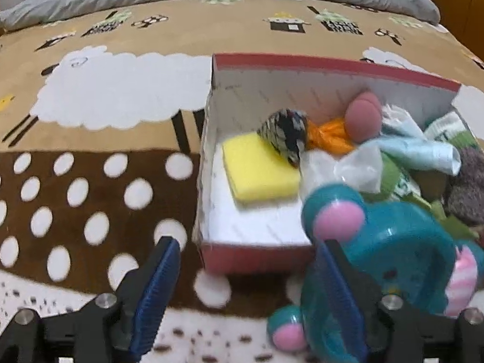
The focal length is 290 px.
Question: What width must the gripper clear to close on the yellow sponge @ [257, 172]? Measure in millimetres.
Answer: 53

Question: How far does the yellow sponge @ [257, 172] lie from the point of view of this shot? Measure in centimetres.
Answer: 24.2

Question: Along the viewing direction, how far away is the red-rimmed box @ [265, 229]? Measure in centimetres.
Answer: 23.0

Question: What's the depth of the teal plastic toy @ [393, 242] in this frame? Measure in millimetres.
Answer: 125

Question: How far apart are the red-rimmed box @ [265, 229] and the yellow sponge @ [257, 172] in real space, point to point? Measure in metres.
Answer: 0.047

